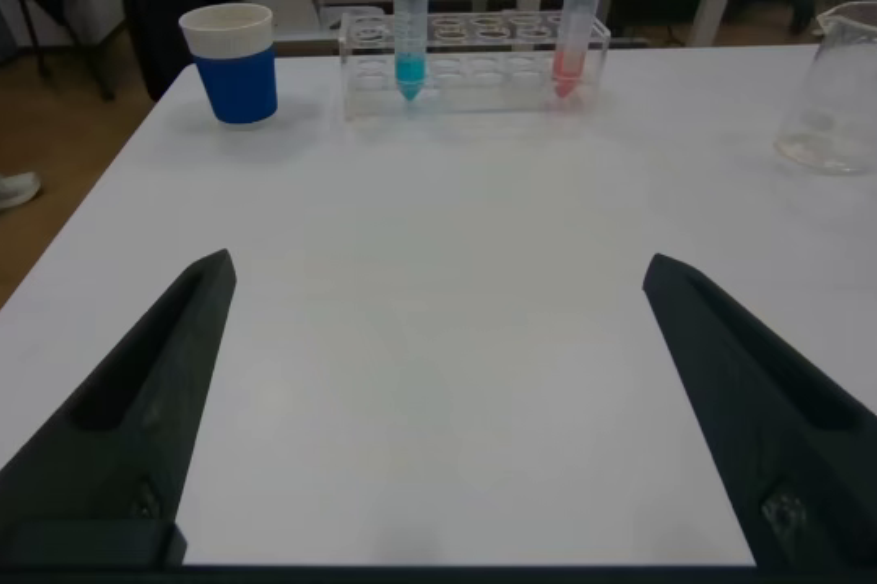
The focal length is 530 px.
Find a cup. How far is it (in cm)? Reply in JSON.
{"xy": [229, 30], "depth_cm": 41.6}
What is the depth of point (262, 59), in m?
0.451
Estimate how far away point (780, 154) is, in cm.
43.6
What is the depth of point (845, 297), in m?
0.315
